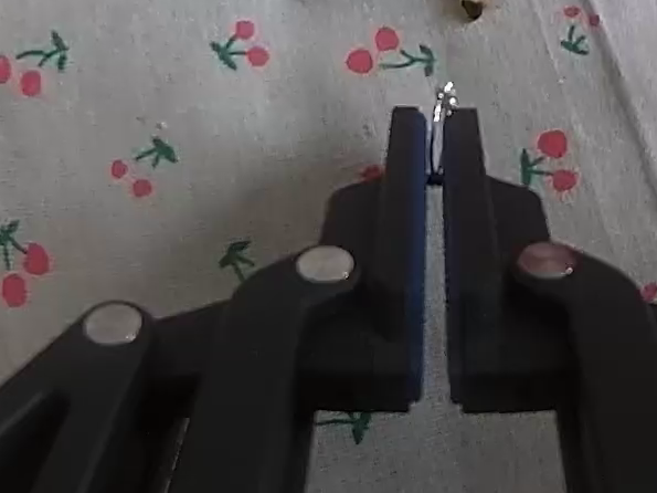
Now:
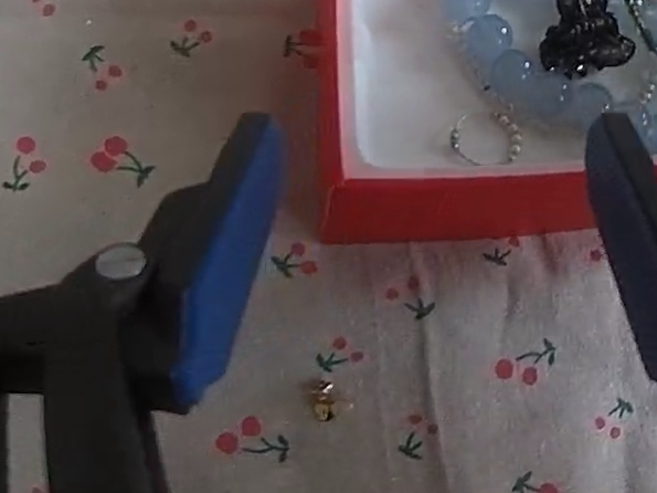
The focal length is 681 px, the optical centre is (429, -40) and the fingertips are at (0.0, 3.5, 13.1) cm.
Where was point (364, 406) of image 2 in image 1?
[515, 0]
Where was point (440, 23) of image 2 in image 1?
out of view
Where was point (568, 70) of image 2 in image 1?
out of view
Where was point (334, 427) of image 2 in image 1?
[485, 27]
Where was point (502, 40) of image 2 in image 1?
out of view
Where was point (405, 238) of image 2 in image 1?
out of view
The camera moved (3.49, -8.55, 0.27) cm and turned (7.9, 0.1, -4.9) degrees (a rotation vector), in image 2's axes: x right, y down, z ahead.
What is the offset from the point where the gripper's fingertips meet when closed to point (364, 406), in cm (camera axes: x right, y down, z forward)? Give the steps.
In image 1: (515, 0)
Lens distortion: too large to triangulate
Depth by eye ≈ 14.9 cm
Right of the camera ≈ -1.7 cm
Down from the camera ≈ 11.6 cm
From the fingertips = (right, down, depth) − fingertips = (-1.7, 11.6, 14.9) − (0.0, 3.5, 13.1) = (-1.7, 8.1, 1.8) cm
Between the fingers? no
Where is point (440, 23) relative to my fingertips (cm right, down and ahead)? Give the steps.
In image 1: out of view, so can't triangulate
Depth by eye ≈ 18.1 cm
Right of the camera = (x − centre x) × depth / focal length = (440 − 429) × 18.1 / 681 = 0.3 cm
Down from the camera = (y − centre y) × depth / focal length = (23 − (-40)) × 18.1 / 681 = 1.7 cm
From the fingertips = (right, down, depth) − fingertips = (0.3, 1.7, 18.1) − (0.0, 3.5, 13.1) = (0.3, -1.8, 5.0) cm
Between the fingers? no
